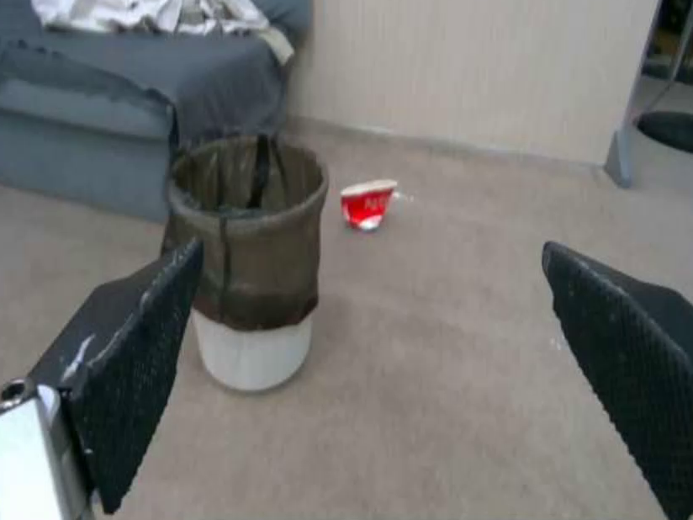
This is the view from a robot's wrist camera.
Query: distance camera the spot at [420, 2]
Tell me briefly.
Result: 1.372 m, roughly.
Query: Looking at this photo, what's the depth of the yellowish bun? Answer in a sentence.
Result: I don't see any yellowish bun in this image.
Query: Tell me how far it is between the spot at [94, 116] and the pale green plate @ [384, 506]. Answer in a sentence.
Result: No pale green plate in view, so I can't say.
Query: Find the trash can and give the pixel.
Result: [247, 266]
